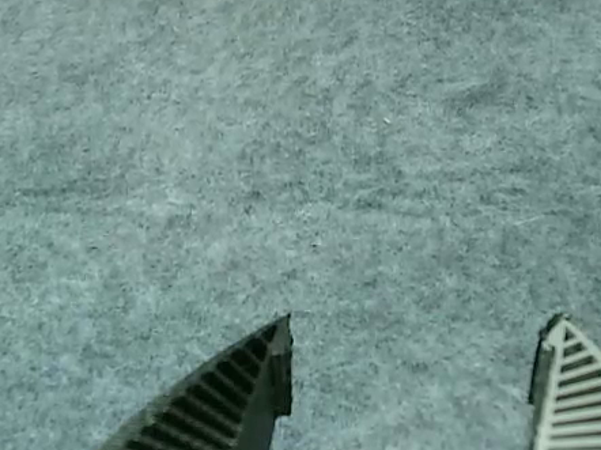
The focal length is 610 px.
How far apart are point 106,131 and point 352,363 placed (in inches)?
4.24

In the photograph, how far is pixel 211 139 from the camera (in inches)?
7.51

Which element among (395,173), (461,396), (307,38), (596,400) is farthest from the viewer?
(307,38)

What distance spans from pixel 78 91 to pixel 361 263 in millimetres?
112

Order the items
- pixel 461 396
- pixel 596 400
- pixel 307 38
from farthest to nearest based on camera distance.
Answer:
1. pixel 307 38
2. pixel 461 396
3. pixel 596 400

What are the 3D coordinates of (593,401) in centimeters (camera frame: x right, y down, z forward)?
(4.7, 2.8, 9.6)

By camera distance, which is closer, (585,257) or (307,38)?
(585,257)

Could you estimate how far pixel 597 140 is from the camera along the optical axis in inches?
6.57

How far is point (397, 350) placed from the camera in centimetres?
15.8

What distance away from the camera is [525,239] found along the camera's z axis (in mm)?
161

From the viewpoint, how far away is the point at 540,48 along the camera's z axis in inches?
7.09

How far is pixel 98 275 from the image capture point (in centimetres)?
18.2

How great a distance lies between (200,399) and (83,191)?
11.0 cm

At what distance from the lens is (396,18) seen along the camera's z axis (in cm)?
19.3

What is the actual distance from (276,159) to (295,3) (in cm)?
5.6

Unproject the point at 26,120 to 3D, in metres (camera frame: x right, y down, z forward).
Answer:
(-0.089, -0.034, 0.207)

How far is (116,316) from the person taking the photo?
0.579ft

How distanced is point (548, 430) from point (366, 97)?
11.9 centimetres

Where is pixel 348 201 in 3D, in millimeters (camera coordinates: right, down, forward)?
(14, -7, 175)

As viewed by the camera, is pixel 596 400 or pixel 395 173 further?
pixel 395 173

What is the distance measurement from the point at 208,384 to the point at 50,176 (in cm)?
11.7

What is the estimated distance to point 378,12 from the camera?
19.5 centimetres
